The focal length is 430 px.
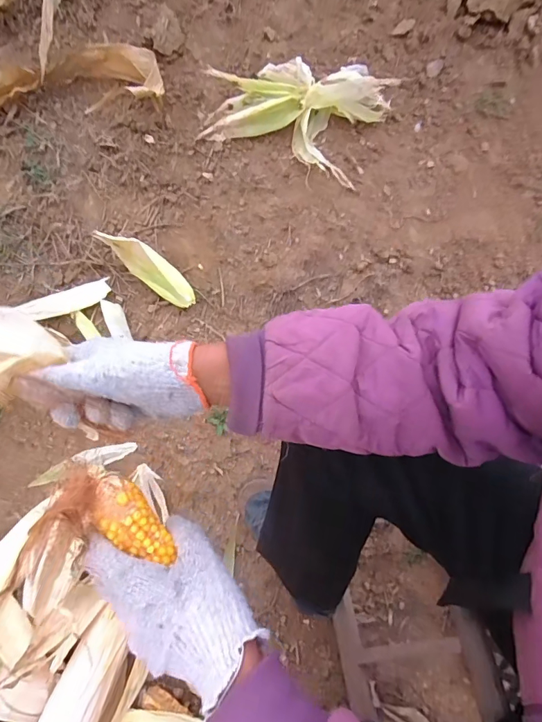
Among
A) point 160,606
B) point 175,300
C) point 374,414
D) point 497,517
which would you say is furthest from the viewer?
point 175,300

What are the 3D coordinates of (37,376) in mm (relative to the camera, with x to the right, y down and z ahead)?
(-163, 11, 284)

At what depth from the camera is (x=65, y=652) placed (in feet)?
1.84

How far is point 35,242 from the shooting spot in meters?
0.72

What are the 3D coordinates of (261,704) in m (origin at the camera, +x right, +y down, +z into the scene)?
(-0.007, 0.202, 0.244)

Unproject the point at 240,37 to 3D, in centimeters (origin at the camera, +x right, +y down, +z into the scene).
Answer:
(-6.4, -60.5, 82.7)

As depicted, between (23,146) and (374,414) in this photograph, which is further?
(23,146)

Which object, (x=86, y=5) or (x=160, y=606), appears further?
(x=86, y=5)

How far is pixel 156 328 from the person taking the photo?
0.71m

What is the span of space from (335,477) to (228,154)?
62.4 centimetres

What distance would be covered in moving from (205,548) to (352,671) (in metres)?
0.49

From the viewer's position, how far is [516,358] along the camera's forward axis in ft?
0.92

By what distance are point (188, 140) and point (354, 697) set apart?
3.105 feet

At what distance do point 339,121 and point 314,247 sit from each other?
0.856 feet

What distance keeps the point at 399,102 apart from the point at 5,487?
3.166ft

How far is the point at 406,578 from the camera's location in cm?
76.9

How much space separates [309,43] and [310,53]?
0.02 m

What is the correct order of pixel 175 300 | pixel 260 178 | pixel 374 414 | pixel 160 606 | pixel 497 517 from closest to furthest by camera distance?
pixel 160 606
pixel 374 414
pixel 497 517
pixel 175 300
pixel 260 178

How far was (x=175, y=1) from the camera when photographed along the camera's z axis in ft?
2.65

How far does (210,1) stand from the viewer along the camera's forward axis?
820 mm

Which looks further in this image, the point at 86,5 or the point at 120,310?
the point at 86,5

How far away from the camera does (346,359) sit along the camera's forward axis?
1.038ft

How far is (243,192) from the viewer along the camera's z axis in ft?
2.54
